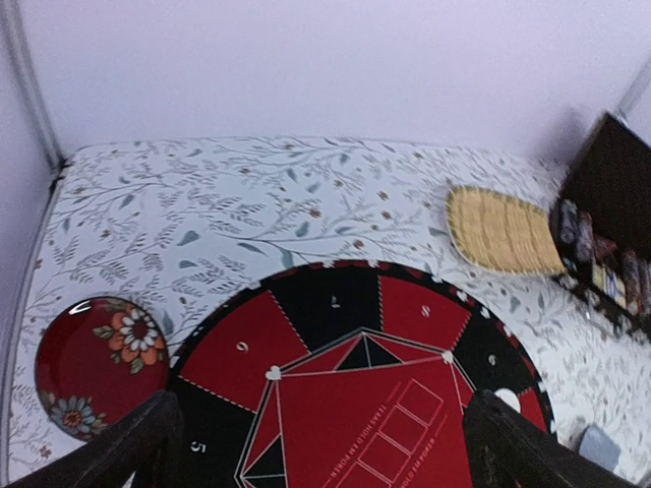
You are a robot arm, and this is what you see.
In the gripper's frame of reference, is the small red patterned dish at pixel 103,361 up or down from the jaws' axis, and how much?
The TCP, moving up or down in the end effector's frame to center on the small red patterned dish at pixel 103,361, needs to go 155 millimetres down.

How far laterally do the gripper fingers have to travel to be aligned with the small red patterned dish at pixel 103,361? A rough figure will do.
For the small red patterned dish at pixel 103,361: 230 millimetres left.

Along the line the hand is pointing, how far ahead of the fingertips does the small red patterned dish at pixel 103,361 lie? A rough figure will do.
About 150 millimetres, forward only.

